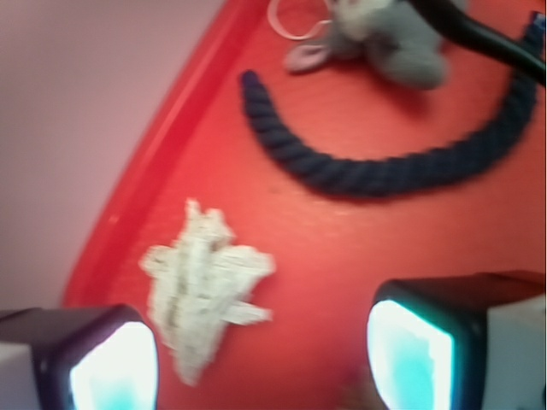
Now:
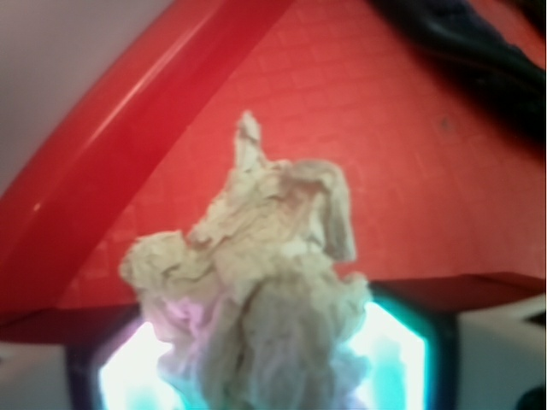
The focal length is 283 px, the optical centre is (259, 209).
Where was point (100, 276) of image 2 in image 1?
[129, 276]
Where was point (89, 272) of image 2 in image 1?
[125, 274]
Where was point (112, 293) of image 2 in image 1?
[134, 282]
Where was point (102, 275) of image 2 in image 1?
[130, 275]
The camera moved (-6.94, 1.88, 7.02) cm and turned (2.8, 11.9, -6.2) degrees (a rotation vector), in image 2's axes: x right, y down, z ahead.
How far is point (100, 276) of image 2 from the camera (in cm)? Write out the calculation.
Match in image 1: (129, 276)
Lens distortion: small
Without the rotation = (129, 276) rotated by (-2.8, -11.9, 6.2) degrees = (38, 281)
Parallax in x = 38 - 100 = -62 px
Pixels from centre = 38 - 259 = -221 px
Depth = (focal length * move right - pixels from centre * move ahead) / parallax = (283 * (-6.94) - (-221) * 7.02) / (-62) = (-1964.02 - (-1551.42)) / (-62) = -412.6 / (-62) = 6.7 cm
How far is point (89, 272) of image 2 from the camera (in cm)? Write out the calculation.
Match in image 1: (125, 274)
Lens distortion: too large to triangulate
Estimated depth ≈ 6.4 cm
